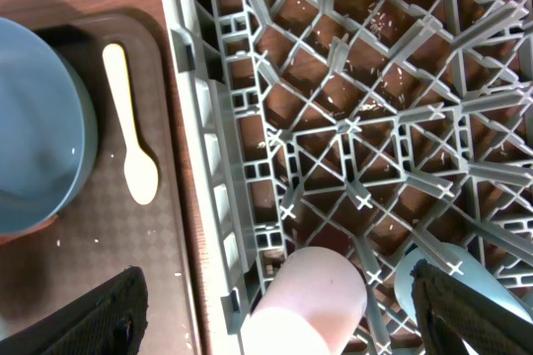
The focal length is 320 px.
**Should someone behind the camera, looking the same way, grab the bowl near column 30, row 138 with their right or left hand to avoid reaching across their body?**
left

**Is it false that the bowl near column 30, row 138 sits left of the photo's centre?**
no

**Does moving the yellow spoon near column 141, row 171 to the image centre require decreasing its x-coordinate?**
no

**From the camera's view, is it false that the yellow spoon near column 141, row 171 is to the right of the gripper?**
yes

